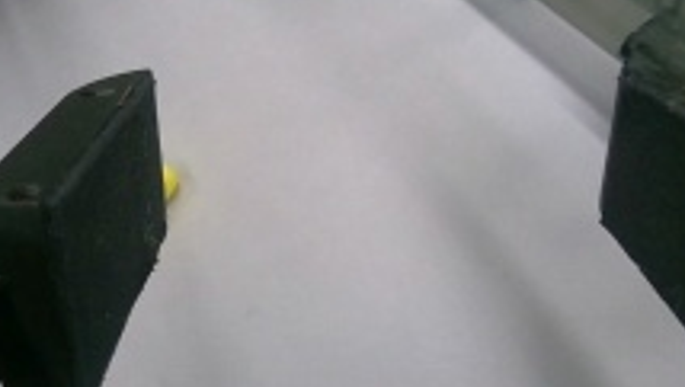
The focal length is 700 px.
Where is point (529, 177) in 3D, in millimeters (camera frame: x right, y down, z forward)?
(45, -4, 168)

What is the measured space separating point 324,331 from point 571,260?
5.8 centimetres

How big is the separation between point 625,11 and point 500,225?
2.18 inches

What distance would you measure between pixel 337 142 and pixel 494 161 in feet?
0.139

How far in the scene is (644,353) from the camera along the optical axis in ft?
0.474

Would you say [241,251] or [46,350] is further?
[241,251]

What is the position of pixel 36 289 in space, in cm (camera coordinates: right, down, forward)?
(-3.0, 0.9, 6.9)

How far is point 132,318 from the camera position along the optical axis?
183 mm

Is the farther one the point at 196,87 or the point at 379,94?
the point at 196,87

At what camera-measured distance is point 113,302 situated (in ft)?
0.261

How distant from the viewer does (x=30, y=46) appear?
9.67 inches

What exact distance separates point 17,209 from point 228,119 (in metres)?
0.139

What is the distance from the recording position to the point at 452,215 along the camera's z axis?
170mm

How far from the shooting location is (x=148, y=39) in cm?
22.9

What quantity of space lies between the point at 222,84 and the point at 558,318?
0.118 m

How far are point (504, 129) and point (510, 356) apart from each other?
0.056m

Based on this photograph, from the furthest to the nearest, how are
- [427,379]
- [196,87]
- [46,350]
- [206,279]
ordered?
[196,87] > [206,279] > [427,379] > [46,350]

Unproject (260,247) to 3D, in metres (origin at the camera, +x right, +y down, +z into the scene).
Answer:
(-0.021, 0.014, 0.181)

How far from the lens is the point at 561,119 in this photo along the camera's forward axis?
172 millimetres

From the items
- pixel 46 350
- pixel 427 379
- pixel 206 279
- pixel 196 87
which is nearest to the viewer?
pixel 46 350

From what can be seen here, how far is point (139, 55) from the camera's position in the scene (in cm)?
22.7

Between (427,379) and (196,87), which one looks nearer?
(427,379)

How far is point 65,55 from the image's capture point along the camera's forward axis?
0.779ft
